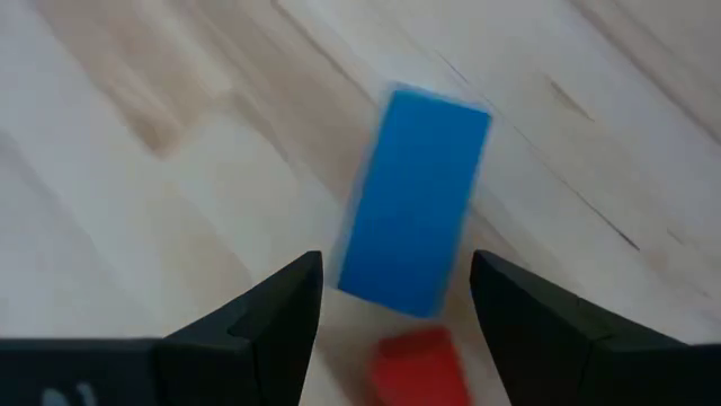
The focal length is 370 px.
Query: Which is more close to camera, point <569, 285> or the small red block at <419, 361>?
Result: small red block at <419, 361>
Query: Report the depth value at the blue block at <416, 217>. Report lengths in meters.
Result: 0.104
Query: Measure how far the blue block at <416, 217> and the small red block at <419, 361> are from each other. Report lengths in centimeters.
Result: 4.1
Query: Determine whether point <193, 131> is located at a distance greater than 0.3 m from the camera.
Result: No
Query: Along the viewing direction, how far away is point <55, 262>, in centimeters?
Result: 15.0
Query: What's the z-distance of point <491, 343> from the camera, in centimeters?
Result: 9.5
